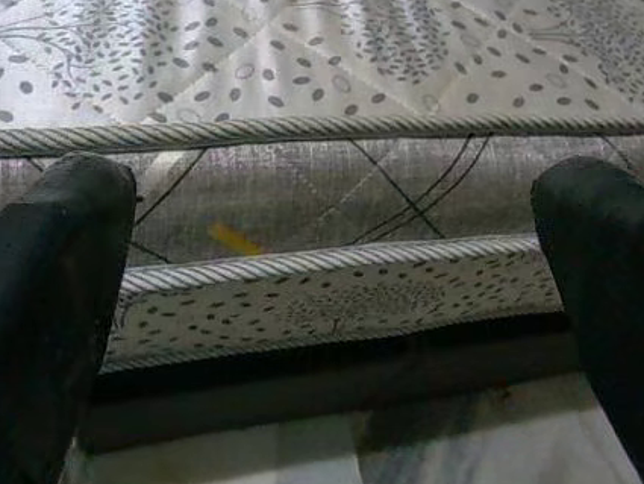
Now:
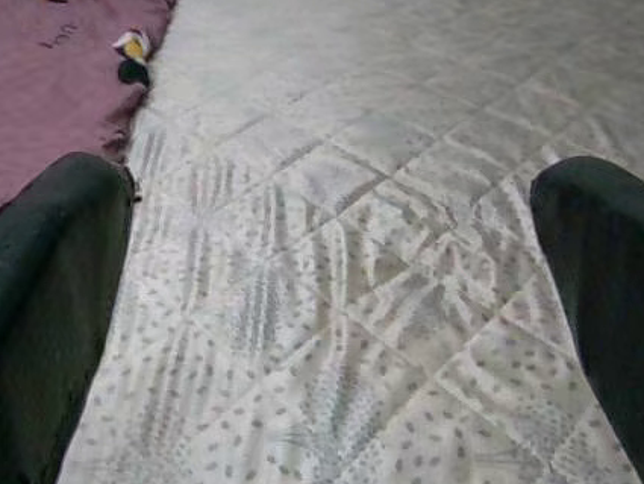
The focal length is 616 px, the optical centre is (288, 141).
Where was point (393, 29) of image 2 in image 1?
out of view
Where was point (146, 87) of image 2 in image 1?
out of view
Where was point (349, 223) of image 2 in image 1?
out of view
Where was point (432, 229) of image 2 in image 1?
out of view
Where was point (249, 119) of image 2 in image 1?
out of view
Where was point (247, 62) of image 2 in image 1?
out of view
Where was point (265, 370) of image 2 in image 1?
out of view
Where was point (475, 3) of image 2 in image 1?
out of view
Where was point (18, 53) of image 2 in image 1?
out of view
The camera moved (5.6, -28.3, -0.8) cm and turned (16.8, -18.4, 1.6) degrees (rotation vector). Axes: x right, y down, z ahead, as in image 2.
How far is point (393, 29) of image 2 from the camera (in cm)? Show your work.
In image 1: out of view, so can't triangulate
Depth ≈ 100.0 cm
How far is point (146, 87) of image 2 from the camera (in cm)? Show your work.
In image 1: out of view, so can't triangulate
Depth ≈ 86.4 cm
